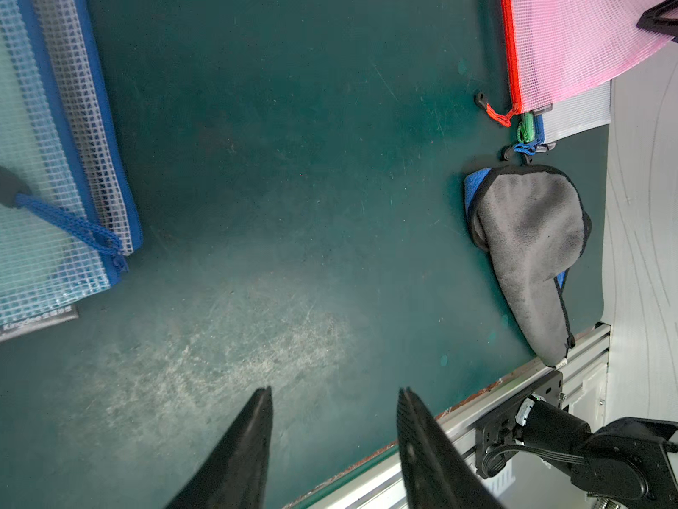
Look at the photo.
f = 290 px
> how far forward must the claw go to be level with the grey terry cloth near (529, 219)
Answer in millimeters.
230 millimeters
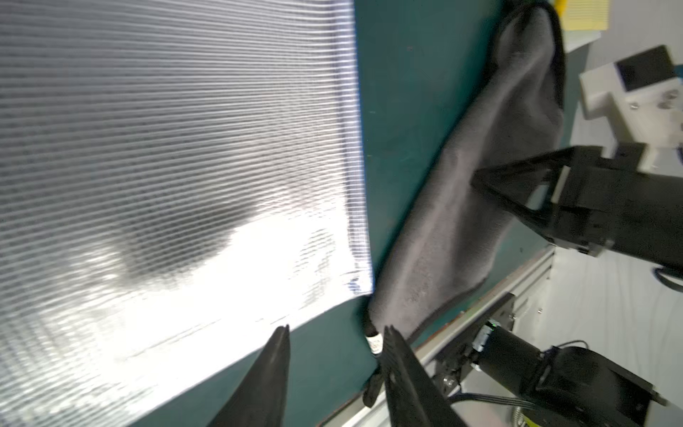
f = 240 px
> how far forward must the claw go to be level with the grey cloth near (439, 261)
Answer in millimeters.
122 millimeters
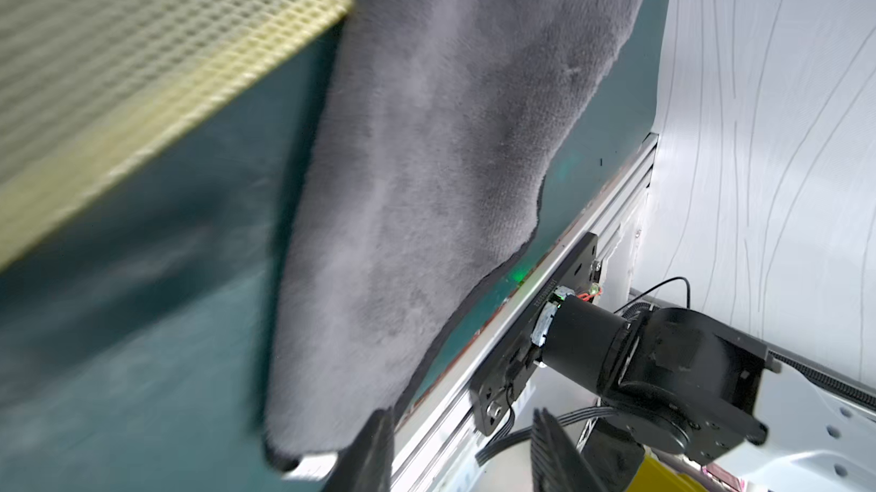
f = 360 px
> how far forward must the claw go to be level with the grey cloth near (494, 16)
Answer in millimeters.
96 millimeters
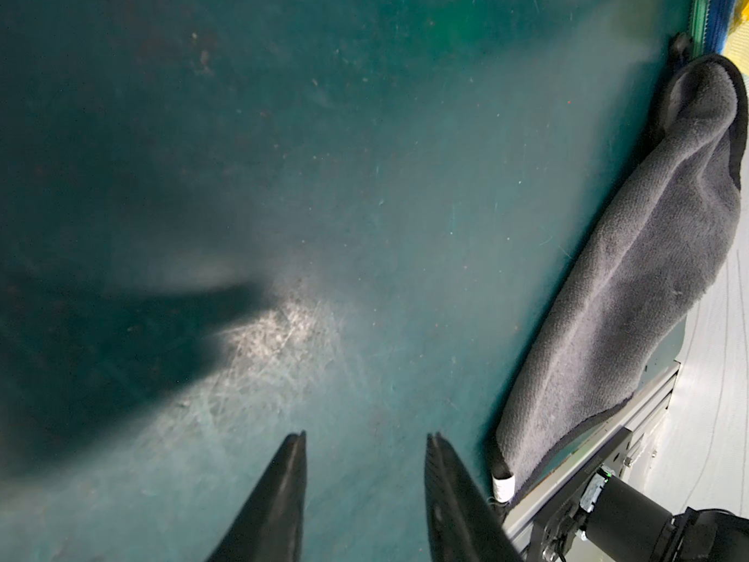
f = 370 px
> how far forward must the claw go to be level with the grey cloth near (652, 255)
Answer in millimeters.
174 millimeters
